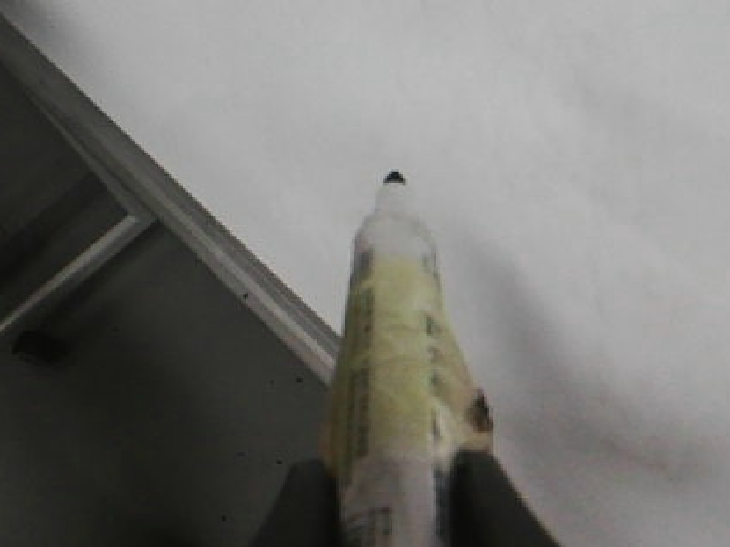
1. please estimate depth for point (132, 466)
47.6 inches
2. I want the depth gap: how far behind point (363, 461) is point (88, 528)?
42.3 inches
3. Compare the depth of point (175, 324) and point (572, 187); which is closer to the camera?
point (572, 187)
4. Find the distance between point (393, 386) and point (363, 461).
0.5 inches
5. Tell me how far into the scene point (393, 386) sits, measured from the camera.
4.6 inches
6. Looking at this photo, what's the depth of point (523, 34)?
9.2 inches
